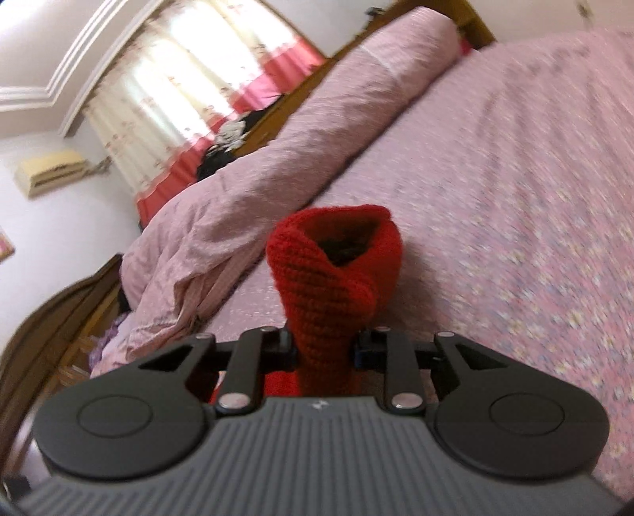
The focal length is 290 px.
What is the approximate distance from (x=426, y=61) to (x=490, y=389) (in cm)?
76.1

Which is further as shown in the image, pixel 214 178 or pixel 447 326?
pixel 214 178

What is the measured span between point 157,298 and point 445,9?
7.422 ft

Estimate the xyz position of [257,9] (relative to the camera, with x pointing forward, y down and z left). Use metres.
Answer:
(1.981, -2.119, 0.578)

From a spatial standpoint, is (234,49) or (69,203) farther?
(234,49)

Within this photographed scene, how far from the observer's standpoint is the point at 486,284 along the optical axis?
196 millimetres

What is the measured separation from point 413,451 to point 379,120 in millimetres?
690

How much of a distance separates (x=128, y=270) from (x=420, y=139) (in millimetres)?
1388

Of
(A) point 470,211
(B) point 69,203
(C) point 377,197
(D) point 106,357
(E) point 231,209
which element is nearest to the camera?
(A) point 470,211

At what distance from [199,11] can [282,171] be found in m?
2.562

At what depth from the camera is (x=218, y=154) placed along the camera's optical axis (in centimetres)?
229.9

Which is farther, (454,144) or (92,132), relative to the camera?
(92,132)

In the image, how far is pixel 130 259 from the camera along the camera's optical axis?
123.8 centimetres

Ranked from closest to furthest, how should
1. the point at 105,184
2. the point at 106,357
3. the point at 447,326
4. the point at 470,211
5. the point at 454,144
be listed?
1. the point at 447,326
2. the point at 470,211
3. the point at 454,144
4. the point at 106,357
5. the point at 105,184

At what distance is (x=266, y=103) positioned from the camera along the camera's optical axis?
2.366 m

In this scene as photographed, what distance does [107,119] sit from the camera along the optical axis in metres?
2.156

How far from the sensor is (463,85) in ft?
1.539

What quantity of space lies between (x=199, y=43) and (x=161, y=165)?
3.965 feet

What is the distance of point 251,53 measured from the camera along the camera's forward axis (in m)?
2.112

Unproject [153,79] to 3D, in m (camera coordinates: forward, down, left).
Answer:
(2.137, -1.566, 1.589)

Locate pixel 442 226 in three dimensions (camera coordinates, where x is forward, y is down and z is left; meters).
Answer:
(0.278, -0.020, -0.121)

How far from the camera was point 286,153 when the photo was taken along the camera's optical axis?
25.62 inches

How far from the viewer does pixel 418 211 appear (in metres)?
0.331
